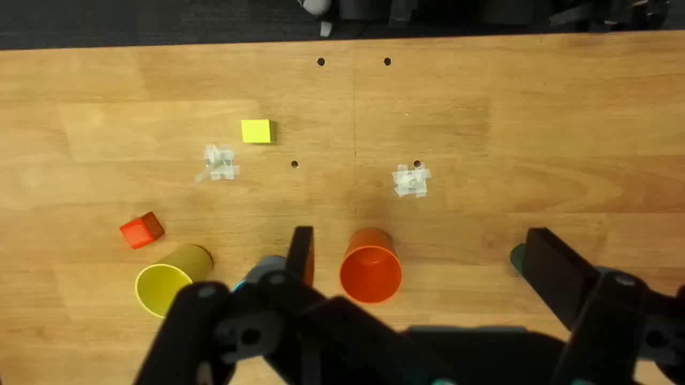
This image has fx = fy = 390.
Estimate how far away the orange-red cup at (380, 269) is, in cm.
54.0
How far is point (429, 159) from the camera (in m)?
0.505
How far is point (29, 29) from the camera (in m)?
1.244
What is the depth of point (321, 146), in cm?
51.0
